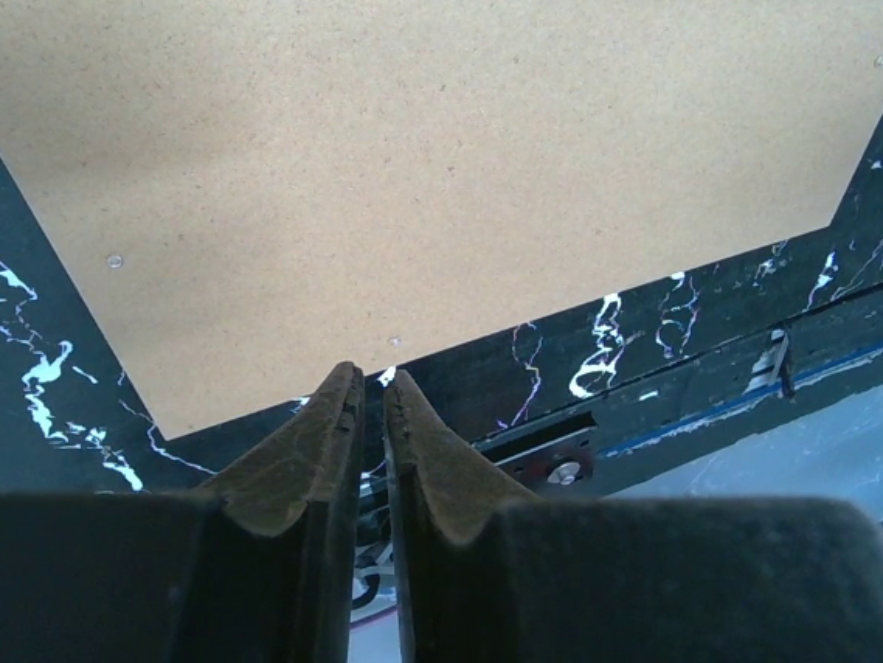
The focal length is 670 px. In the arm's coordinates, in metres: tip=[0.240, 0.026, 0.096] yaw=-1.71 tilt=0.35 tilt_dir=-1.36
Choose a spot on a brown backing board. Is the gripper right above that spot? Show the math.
Brown backing board: pixel (401, 131)
Where the gripper would land: (290, 190)
Gap right in the image ≈ 0.035 m
Gap up in the image ≈ 0.014 m
Image right, in the arm's axes = (cos(yaw), sin(yaw)) = (cos(-1.71), sin(-1.71)) = (-0.139, -0.990)
Image up, in the arm's axes = (-sin(yaw), cos(yaw)) = (0.990, -0.139)
Move = gap right * image right + gap up * image up = 0.035 * (-0.139, -0.990) + 0.014 * (0.990, -0.139) = (0.009, -0.037) m
Goal = tip + move = (0.240, 0.026) + (0.009, -0.037) = (0.249, -0.011) m
Distance to move = sqrt(0.009^2 + (-0.037)^2) = 0.038 m
Lined up (within 0.02 m)? 0.038 >= 0.02, so no
